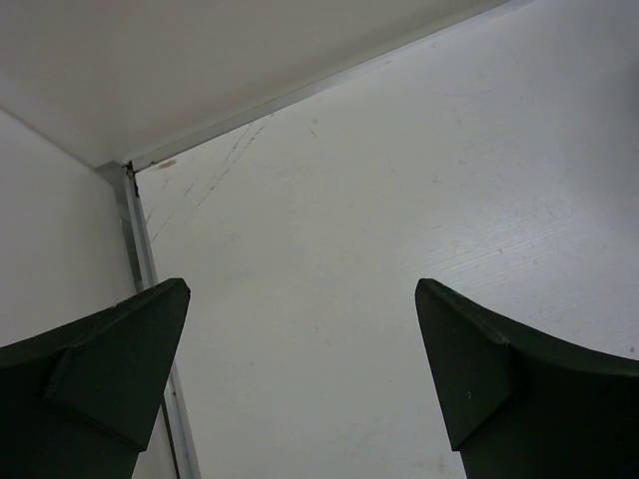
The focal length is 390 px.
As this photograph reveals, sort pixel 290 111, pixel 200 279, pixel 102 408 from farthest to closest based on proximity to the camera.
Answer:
1. pixel 290 111
2. pixel 200 279
3. pixel 102 408

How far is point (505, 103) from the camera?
0.55 metres

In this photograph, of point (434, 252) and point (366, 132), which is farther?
point (366, 132)

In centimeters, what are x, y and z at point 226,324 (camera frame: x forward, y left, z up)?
(53.1, 13.1, -10.8)

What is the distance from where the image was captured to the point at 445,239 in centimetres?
50.9

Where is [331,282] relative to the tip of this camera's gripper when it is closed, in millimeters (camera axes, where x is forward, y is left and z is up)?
(370, -19, -34)

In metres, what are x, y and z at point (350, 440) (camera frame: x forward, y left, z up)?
(0.461, -0.034, -0.232)

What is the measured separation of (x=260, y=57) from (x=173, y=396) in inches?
19.26

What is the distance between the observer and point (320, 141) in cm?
58.6

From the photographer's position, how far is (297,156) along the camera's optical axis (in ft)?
1.92

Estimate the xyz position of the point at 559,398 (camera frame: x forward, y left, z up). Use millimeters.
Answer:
(63, -39, -25)

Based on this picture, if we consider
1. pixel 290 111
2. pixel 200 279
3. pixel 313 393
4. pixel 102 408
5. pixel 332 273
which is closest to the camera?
pixel 102 408

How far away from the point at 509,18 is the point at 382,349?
20.83 inches

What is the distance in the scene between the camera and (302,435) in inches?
18.61

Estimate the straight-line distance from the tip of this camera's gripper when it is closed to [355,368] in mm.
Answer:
364

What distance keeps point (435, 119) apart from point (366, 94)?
0.11 m

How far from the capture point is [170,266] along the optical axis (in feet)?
1.88

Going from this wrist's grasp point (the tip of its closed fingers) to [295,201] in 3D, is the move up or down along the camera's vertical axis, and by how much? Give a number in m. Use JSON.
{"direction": "up", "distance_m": 0.080}

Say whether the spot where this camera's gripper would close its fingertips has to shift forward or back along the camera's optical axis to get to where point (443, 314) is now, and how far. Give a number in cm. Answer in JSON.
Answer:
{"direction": "back", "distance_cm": 3.0}

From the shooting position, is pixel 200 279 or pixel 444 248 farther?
pixel 200 279

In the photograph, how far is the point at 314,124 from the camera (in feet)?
1.96

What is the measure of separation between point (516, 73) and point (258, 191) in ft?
1.35

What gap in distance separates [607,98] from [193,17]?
0.55 m

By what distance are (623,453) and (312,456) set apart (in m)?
0.47

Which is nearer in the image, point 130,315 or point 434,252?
point 130,315

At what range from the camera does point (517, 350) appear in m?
0.08

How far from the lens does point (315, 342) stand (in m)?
0.50
